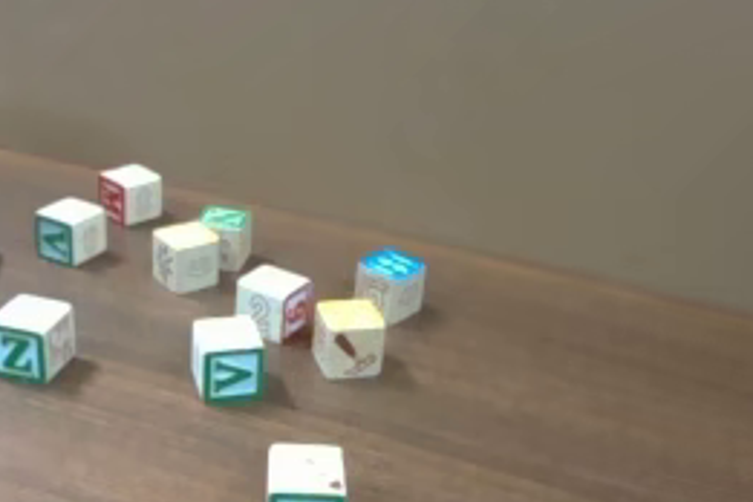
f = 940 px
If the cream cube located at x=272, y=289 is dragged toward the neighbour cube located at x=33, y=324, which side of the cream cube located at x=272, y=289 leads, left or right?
left
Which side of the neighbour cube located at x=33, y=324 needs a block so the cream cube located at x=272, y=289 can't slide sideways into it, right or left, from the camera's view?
right
